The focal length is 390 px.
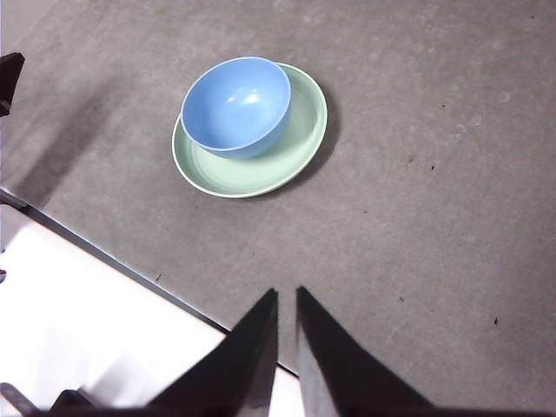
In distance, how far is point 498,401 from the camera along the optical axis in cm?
32.6

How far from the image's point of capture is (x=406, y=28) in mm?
518

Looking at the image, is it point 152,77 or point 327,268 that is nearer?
point 327,268

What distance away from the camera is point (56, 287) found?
0.474 m

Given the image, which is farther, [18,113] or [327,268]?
[18,113]

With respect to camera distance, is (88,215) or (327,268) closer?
(327,268)

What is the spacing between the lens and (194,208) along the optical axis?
0.479 m

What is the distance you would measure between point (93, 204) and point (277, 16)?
377 mm

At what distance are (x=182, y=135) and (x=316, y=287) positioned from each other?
0.266 meters

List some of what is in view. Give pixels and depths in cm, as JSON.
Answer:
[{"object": "green plate", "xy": [300, 155], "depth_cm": 46.4}, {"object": "blue bowl", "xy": [237, 104], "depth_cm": 49.7}]

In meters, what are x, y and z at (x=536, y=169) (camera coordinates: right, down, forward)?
(0.255, -0.038, 0.399)

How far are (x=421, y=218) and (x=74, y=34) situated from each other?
0.666 m

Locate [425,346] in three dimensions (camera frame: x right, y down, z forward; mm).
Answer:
(127, 126, 356)

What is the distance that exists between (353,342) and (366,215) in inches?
13.43

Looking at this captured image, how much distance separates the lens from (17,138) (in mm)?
608

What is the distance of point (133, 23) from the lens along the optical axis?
66.3 centimetres

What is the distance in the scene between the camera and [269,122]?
0.478 m

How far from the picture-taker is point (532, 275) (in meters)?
0.359
